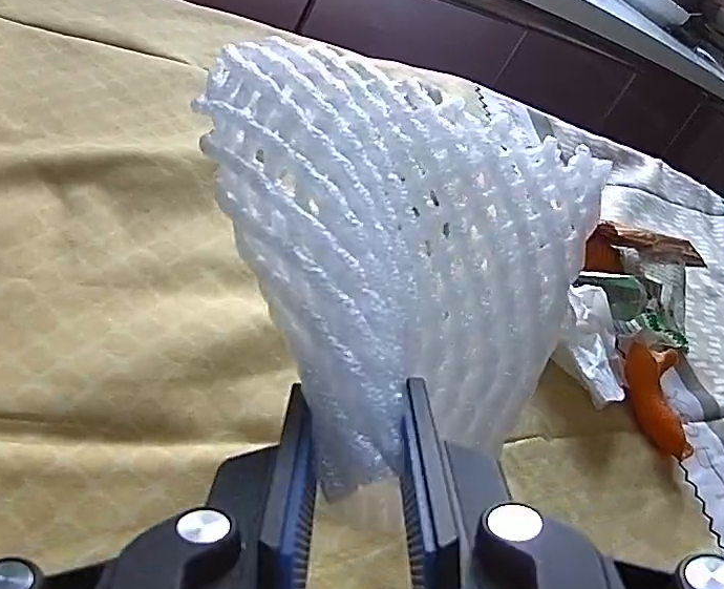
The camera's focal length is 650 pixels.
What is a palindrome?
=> A palindrome is a word or phrase that reads the same forwards and backwards.
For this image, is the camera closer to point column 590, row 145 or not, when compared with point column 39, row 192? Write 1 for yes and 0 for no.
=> 0
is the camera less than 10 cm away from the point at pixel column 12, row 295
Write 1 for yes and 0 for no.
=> 0
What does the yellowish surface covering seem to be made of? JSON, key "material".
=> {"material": "fabric"}
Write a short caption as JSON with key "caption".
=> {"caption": "A gripper holds a white foam net sleeve above a yellowish cloth."}
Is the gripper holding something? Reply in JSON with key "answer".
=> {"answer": "yes"}
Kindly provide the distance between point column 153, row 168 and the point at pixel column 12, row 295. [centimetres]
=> approx. 9.0 cm
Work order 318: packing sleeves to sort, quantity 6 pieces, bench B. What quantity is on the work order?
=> 6 pieces
